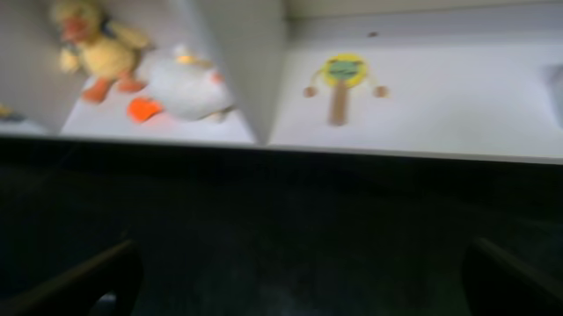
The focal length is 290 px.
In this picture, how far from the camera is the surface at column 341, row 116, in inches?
13 inches
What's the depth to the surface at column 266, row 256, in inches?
14 inches
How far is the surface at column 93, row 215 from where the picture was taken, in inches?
17 inches
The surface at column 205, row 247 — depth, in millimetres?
385 millimetres
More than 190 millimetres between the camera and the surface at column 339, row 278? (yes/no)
Yes
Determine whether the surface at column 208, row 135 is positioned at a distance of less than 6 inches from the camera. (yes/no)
No
